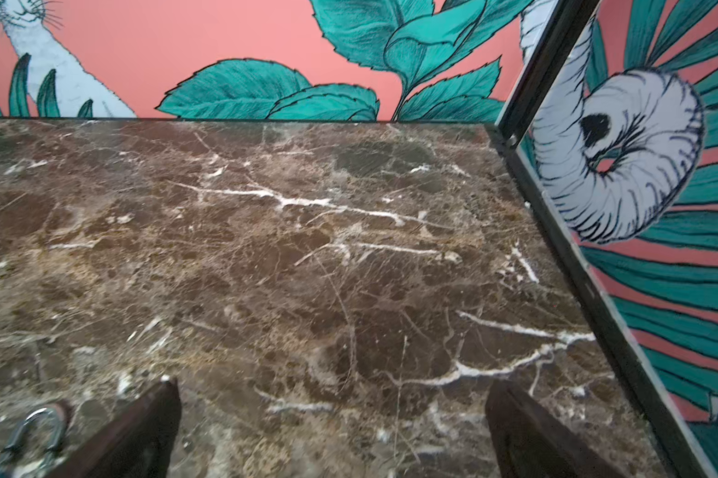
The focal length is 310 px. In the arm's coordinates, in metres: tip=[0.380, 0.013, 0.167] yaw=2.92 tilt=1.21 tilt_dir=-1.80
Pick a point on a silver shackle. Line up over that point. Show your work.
Silver shackle: at (36, 430)
Spot straight below the gripper: (321, 468)
Offset right in the picture ≈ -0.201 m
Offset up in the picture ≈ 0.020 m
Picture right, in the arm's axes = (cos(yaw), sin(yaw)) = (cos(2.92), sin(2.92)) = (-0.976, 0.220)
Picture up, in the arm's axes = (-sin(yaw), cos(yaw)) = (-0.220, -0.976)
Move = offset right · picture right + offset up · picture up = -0.201 · (-0.976, 0.220) + 0.020 · (-0.220, -0.976) = (0.192, -0.064) m
Goal = tip + move = (0.380, 0.013) + (0.192, -0.064) = (0.572, -0.051) m
Length of the move = √(0.192² + (-0.064)²) = 0.202 m
Already lined up (within 0.02 m)? 0.202 ≥ 0.02, so no
